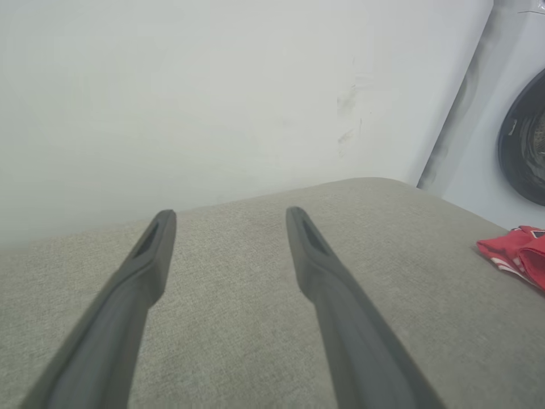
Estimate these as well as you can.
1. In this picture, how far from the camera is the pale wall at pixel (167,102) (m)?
Looks like 0.44 meters.
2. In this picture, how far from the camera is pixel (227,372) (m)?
Looks like 0.18 meters.
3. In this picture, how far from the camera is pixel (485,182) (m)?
Looks like 1.00 meters.
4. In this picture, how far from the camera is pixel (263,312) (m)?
Looks like 0.23 meters.
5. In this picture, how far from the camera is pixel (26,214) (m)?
Looks like 0.39 meters.
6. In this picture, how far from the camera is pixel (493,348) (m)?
Looks like 0.24 meters.
